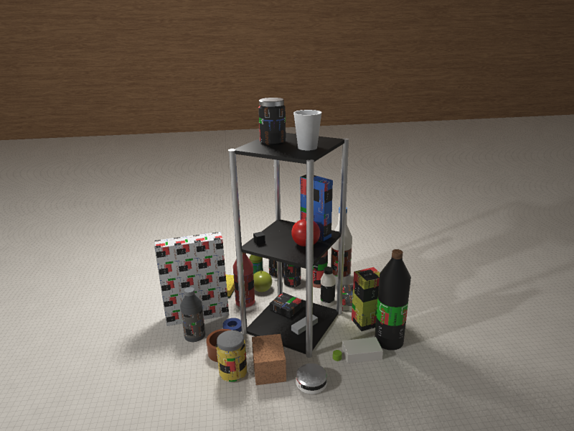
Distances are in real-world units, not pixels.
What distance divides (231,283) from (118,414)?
60.1 centimetres

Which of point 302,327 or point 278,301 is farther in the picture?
point 278,301

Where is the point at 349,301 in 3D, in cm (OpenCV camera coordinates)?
(21.6, 29.5, 150.5)

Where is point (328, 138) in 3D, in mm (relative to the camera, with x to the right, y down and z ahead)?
(119, -222, 1257)

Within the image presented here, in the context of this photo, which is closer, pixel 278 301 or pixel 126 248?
pixel 278 301

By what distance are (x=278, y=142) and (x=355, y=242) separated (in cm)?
89.4

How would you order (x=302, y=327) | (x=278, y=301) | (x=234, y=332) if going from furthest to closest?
(x=278, y=301)
(x=302, y=327)
(x=234, y=332)

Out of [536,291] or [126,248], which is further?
[126,248]

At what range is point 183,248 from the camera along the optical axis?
134.4 cm

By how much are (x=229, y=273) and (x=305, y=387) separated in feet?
2.230

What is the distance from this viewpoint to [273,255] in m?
1.234

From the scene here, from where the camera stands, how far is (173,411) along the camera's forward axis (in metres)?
1.117

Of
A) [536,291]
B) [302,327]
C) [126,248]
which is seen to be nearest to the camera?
[302,327]

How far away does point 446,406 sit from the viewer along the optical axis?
1119 mm

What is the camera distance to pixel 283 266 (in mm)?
1619

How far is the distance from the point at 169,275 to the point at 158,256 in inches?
2.95

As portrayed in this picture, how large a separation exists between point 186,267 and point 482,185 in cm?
195.1

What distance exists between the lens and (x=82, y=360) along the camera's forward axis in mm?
1295

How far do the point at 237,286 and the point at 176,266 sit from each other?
9.24 inches

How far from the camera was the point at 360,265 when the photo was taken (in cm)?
177.2

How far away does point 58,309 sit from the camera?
1528 mm

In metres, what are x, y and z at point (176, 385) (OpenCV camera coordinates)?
(-0.302, 0.465, 1.199)

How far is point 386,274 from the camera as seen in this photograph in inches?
48.66
